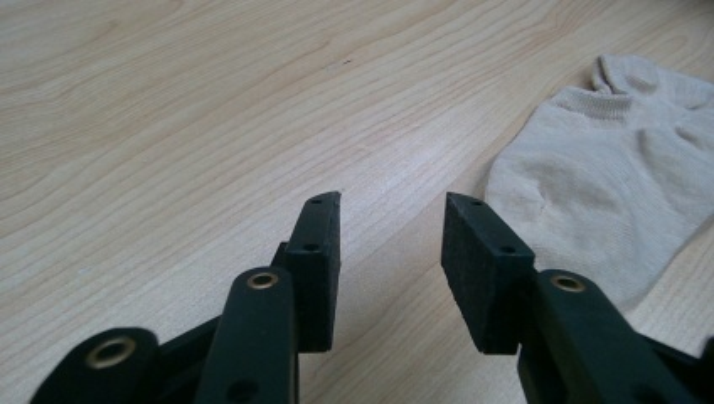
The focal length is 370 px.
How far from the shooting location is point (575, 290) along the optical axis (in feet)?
0.215

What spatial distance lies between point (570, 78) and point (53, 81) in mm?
284

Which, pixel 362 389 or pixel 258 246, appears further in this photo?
pixel 258 246

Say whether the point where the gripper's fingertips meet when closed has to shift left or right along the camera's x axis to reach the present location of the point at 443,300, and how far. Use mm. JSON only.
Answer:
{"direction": "right", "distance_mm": 23}

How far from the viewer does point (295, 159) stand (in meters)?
0.171

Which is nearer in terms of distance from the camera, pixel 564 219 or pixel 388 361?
pixel 388 361

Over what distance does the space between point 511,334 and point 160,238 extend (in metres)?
0.134

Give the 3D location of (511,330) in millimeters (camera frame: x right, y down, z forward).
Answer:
(32, 27, 75)

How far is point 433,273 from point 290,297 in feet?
0.296

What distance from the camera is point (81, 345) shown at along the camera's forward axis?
0.179ft

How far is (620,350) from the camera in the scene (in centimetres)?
5.1

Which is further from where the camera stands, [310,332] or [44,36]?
[44,36]

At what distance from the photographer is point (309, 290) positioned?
75 millimetres

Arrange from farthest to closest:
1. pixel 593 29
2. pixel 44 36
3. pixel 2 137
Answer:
pixel 593 29, pixel 44 36, pixel 2 137

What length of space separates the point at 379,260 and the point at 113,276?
103mm

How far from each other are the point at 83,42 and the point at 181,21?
5.5 centimetres

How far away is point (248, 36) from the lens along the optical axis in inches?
8.59

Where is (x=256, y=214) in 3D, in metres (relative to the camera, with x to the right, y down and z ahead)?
(-0.043, 0.005, 0.155)

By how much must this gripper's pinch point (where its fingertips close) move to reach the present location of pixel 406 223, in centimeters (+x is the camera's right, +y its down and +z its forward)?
(1.1, 0.1, 4.2)

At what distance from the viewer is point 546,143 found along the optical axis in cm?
17.8

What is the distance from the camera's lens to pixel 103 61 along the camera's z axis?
0.665 ft

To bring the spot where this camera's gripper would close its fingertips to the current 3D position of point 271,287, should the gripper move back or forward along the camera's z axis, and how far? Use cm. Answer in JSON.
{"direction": "back", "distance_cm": 4.6}

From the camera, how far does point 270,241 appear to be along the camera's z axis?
5.87 inches

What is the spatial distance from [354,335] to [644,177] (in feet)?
0.505

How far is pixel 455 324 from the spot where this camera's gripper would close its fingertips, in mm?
50

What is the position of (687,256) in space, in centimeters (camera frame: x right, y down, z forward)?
(13.8, 2.3, 15.2)

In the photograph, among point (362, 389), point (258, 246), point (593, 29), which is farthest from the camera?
point (593, 29)
